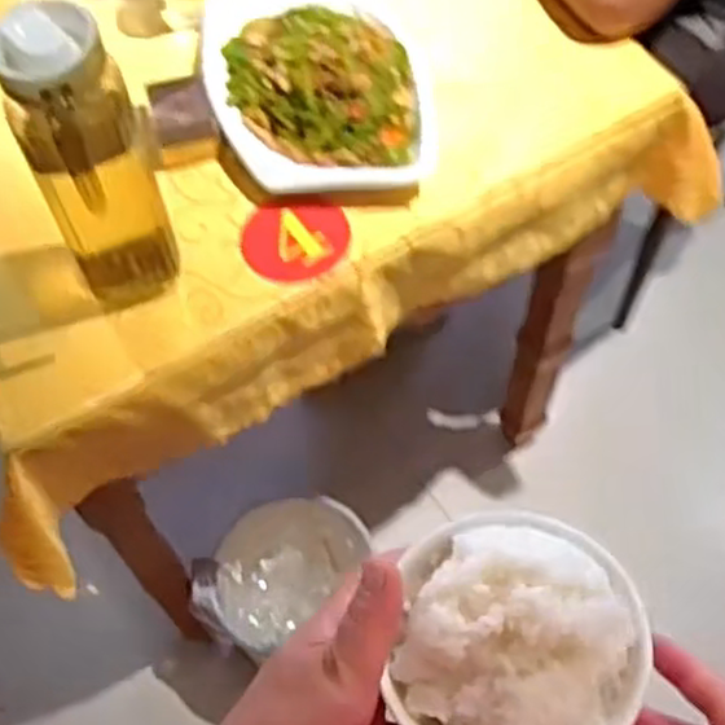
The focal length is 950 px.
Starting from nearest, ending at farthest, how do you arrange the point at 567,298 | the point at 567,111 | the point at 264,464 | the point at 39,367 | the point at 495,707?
1. the point at 495,707
2. the point at 39,367
3. the point at 567,111
4. the point at 567,298
5. the point at 264,464

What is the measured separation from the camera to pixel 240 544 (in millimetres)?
1191

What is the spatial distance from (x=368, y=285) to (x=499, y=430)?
730 mm

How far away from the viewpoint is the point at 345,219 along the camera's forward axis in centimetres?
84.1

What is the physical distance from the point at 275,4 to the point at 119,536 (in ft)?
1.81

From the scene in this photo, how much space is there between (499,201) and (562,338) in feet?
1.28

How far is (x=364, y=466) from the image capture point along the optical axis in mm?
1522

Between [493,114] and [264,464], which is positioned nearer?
[493,114]

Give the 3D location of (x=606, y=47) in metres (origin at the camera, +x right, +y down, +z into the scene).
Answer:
(0.224, -0.288, 0.927)

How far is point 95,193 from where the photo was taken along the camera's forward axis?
2.181 ft

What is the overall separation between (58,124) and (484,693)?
1.459 ft

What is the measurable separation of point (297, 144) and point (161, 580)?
0.55 metres

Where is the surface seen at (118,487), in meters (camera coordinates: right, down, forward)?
(-0.248, 0.127, 0.946)

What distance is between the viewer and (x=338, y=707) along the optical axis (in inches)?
14.14

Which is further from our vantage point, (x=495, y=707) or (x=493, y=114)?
(x=493, y=114)

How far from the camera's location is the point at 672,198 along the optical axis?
3.233 ft

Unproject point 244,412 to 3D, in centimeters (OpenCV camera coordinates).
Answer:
(-11.0, 4.7, 87.2)

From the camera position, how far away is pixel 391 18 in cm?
94.0

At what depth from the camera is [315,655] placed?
0.37 metres

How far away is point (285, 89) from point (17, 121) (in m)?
0.27

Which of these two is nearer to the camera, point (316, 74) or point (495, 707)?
point (495, 707)

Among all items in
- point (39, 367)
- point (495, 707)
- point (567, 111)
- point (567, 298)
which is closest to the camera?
point (495, 707)

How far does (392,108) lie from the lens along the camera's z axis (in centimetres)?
86.6
